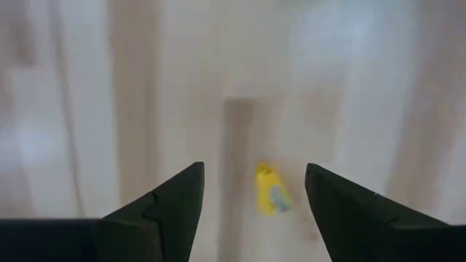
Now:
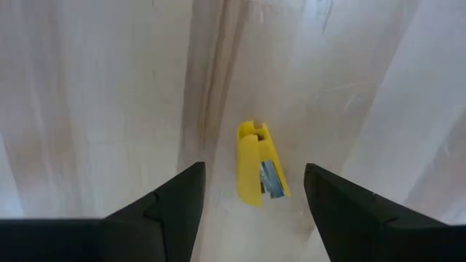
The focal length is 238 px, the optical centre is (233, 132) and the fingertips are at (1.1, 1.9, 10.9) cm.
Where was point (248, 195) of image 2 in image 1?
[264, 210]
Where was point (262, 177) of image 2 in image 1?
[270, 195]
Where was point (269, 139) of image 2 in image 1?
[274, 172]
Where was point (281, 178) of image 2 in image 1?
[287, 197]
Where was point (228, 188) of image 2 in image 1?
[251, 207]
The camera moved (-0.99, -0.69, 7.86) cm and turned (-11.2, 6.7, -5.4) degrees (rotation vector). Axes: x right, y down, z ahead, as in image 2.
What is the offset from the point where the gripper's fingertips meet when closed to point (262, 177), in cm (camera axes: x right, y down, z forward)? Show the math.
In image 1: (270, 195)
Lens distortion: small
Corrected for the turn = (270, 195) rotated by (11.2, -6.7, 5.4) degrees = (237, 148)
Parallax in y = 148 - 177 = -29 px
Pixels from centre = 148 - 132 = 16 px
Depth = (focal length * move down - pixels from centre * move ahead) / parallax = (238 * (-0.69) - 16 * 7.86) / (-29) = (-164.22 - 125.76) / (-29) = -289.98 / (-29) = 10.0 cm
Right of the camera = (x - centre x) * depth / focal length = (262 - 233) * 10.0 / 238 = 1.2 cm
Down from the camera = (y - centre y) * depth / focal length = (177 - 132) * 10.0 / 238 = 1.9 cm
From the fingertips = (right, down, depth) - fingertips = (1.2, 1.9, 10.0) - (1.1, 1.9, 10.9) = (0.1, 0.0, -0.9) cm
Would closing now pinch that exact spot? yes
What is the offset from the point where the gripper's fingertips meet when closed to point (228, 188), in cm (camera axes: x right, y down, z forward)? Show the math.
In image 1: (251, 207)
Lens distortion: small
Corrected for the turn = (251, 207) rotated by (11.2, -6.7, 5.4) degrees = (218, 158)
Parallax in y = 158 - 188 = -30 px
Pixels from centre = 158 - 132 = 26 px
Depth = (focal length * move down - pixels from centre * move ahead) / parallax = (238 * (-0.69) - 26 * 7.86) / (-30) = (-164.22 - 204.36) / (-30) = -368.58 / (-30) = 12.3 cm
Right of the camera = (x - centre x) * depth / focal length = (228 - 233) * 12.3 / 238 = -0.3 cm
Down from the camera = (y - centre y) * depth / focal length = (188 - 132) * 12.3 / 238 = 2.9 cm
From the fingertips = (right, down, depth) - fingertips = (-0.3, 2.9, 12.3) - (1.1, 1.9, 10.9) = (-1.4, 1.0, 1.4) cm
Would closing now pinch that exact spot? maybe
